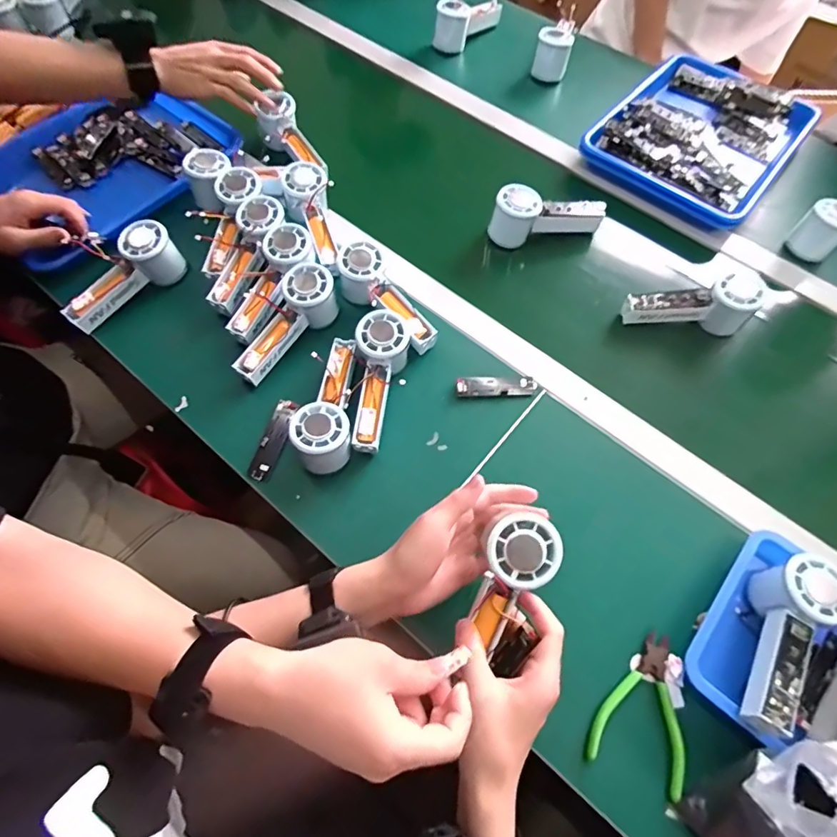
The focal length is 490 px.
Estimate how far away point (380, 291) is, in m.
0.545
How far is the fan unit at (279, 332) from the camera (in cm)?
57.2
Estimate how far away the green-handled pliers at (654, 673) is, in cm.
42.9
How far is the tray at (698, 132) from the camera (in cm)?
74.3
